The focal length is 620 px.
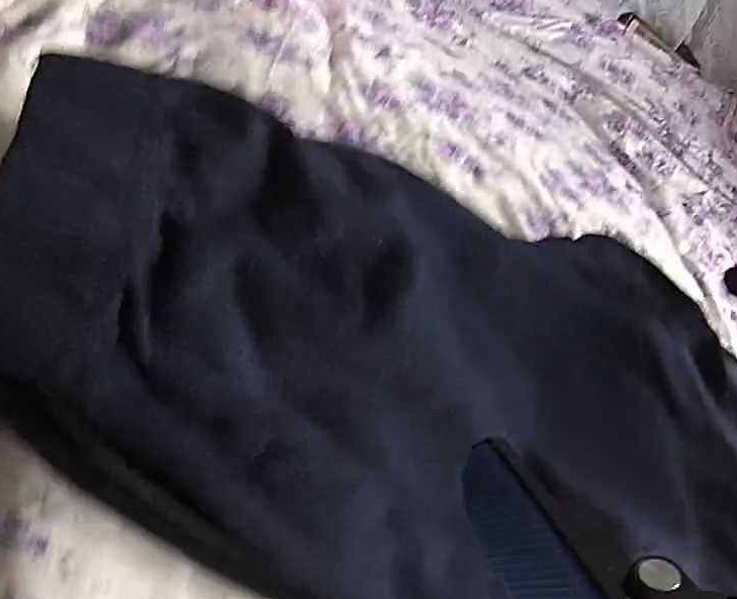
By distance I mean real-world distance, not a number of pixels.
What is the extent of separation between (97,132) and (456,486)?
15.2 cm

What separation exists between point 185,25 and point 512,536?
0.357 meters

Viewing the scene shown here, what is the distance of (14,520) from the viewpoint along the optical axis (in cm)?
11.6

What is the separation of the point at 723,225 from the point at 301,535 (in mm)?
757

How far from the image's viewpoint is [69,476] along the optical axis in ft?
0.427

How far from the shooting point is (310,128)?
321mm

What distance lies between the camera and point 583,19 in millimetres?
775

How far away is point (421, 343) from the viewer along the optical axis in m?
0.203

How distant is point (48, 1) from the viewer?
301 millimetres

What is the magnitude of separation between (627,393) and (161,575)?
0.225 meters

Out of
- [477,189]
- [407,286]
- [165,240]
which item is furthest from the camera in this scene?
[477,189]

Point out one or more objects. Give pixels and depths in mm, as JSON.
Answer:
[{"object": "dark navy pants", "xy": [314, 357], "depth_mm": 181}]

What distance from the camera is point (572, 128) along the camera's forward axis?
0.652 m

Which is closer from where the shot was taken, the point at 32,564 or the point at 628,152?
the point at 32,564

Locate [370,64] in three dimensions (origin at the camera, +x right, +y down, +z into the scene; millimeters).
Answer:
(8, -184, 470)

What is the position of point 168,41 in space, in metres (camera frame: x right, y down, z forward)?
(-0.110, -0.149, 0.323)

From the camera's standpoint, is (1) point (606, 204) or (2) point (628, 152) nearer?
(1) point (606, 204)

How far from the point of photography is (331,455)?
0.514 feet
